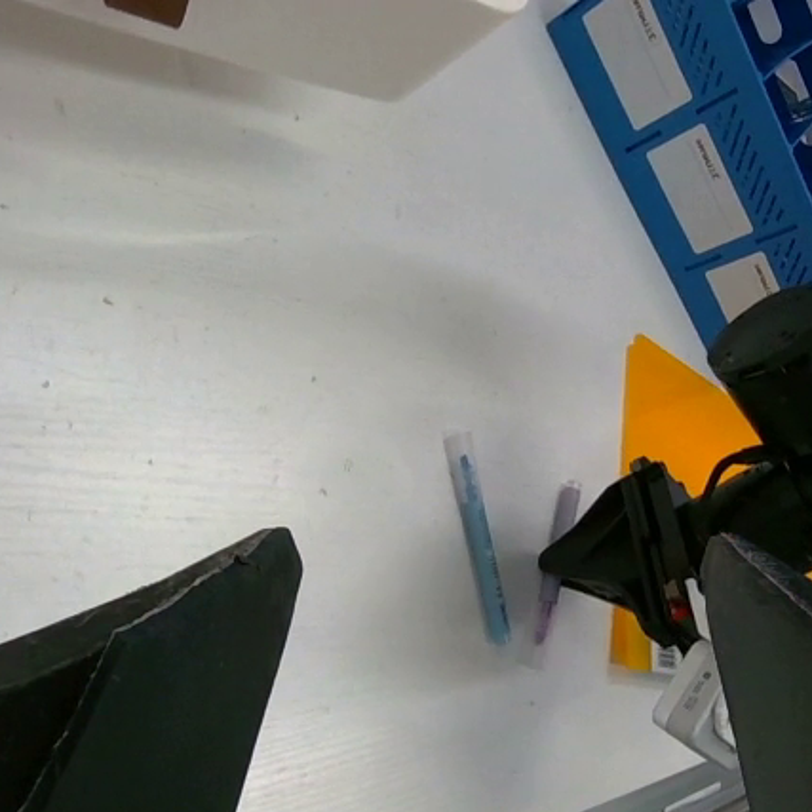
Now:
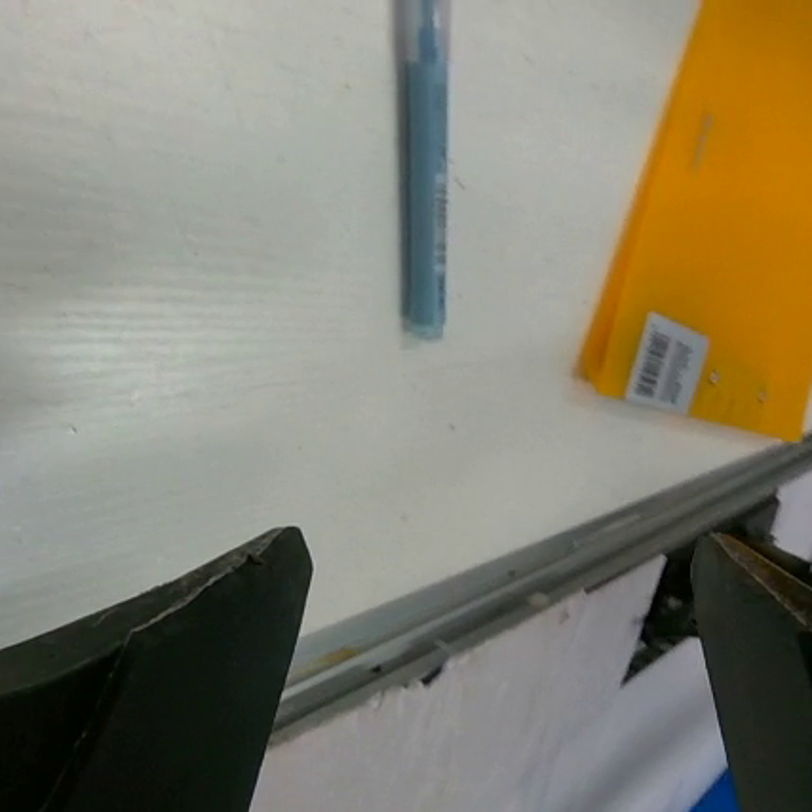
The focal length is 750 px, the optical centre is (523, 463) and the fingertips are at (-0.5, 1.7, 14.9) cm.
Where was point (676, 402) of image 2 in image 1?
[697, 670]
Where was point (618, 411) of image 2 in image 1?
[650, 683]
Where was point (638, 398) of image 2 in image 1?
[663, 670]
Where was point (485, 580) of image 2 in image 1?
out of view
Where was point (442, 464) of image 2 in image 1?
[529, 732]
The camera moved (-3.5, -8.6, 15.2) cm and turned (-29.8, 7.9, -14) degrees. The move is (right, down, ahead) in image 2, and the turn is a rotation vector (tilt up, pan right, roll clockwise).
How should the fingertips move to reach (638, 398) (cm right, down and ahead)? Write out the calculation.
In image 1: (663, 670)
Lens distortion: small
Without the rotation = (663, 670) rotated by (29.8, -7.9, 14) degrees = (551, 289)
Disparity in y = 289 − 398 = -109 px
Pixels from centre = 289 − 463 = -174 px
Depth = (focal length × move down − pixels from centre × move ahead) ÷ disparity = (750 × (-8.6) − (-174) × 15.2) ÷ (-109) = (-6450 − (-2644.8)) ÷ (-109) = -3805.2 ÷ (-109) = 34.9 cm
Right of the camera = (x − centre x) × depth ÷ focal length = (638 − 523) × 34.9 ÷ 750 = 5.4 cm
Down from the camera = (y − centre y) × depth ÷ focal length = (398 − 463) × 34.9 ÷ 750 = -3.0 cm
Offset = (right, down, depth) − fingertips = (5.4, -3.0, 34.9) − (-0.5, 1.7, 14.9) = (5.9, -4.7, 20.0) cm
Between the fingers? no
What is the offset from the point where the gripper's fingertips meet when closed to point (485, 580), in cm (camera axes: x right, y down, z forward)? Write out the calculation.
In image 1: out of view, so can't triangulate
Depth by eye ≈ 35.2 cm
Right of the camera = (x − centre x) × depth ÷ focal length = (485 − 523) × 35.2 ÷ 750 = -1.8 cm
Down from the camera = (y − centre y) × depth ÷ focal length = (580 − 463) × 35.2 ÷ 750 = 5.5 cm
Offset = (right, down, depth) − fingertips = (-1.8, 5.5, 35.2) − (-0.5, 1.7, 14.9) = (-1.3, 3.8, 20.3) cm
Between the fingers? no
